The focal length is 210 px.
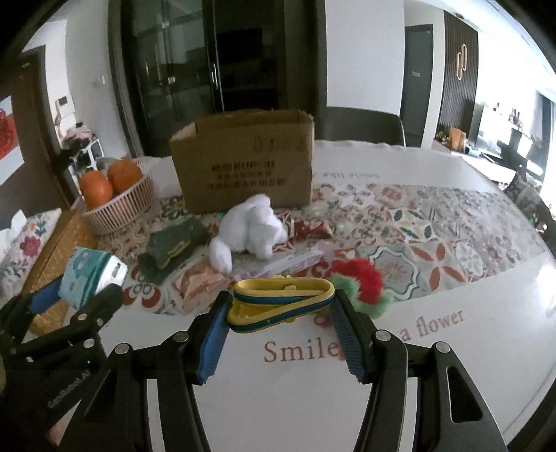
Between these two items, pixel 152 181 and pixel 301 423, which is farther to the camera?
pixel 152 181

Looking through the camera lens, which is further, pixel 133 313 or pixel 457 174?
pixel 457 174

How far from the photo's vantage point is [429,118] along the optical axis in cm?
201.0

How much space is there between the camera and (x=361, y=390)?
167 millimetres

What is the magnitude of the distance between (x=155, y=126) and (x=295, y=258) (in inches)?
69.12

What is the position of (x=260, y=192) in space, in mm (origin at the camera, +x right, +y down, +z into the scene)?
(-35, -79, 359)

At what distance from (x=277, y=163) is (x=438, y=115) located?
9.463ft

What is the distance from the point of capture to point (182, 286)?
0.250 meters

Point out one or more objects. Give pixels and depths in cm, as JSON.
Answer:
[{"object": "open cardboard box", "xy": [243, 163], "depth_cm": 31.7}, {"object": "pink wrapper", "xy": [295, 261], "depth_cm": 26.9}, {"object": "dark green plush", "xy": [173, 247], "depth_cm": 29.3}, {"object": "white plush", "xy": [250, 229], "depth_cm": 28.2}]

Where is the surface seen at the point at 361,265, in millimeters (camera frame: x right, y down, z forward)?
(85, 28, 213)

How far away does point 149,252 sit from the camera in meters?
0.272

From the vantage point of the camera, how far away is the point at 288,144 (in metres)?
0.298

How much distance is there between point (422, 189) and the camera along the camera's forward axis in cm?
43.4

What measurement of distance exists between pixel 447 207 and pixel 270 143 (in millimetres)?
415

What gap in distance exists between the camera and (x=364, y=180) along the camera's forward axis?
1.504 feet

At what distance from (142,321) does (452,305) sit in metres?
0.429

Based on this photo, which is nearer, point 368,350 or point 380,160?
point 368,350

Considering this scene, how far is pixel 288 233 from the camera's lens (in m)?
0.338
